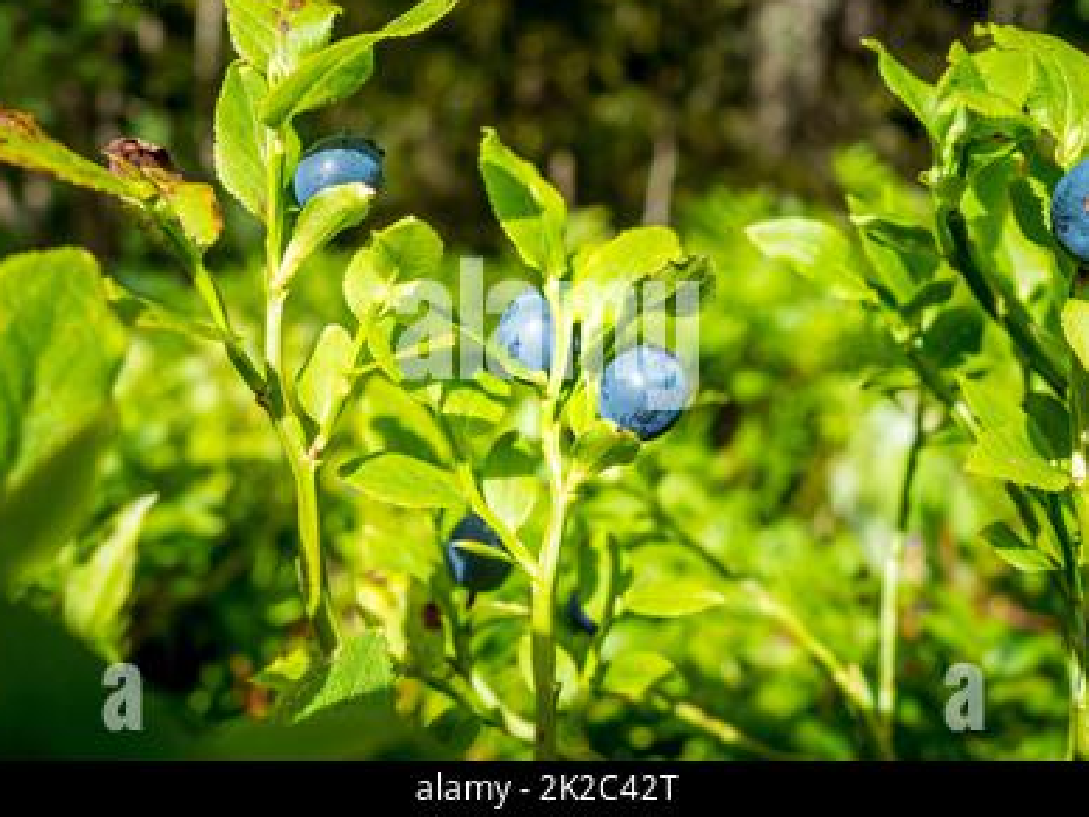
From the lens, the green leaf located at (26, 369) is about 145mm away.
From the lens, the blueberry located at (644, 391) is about 181mm away.
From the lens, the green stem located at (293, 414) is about 178mm away.
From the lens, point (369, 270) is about 183mm away.
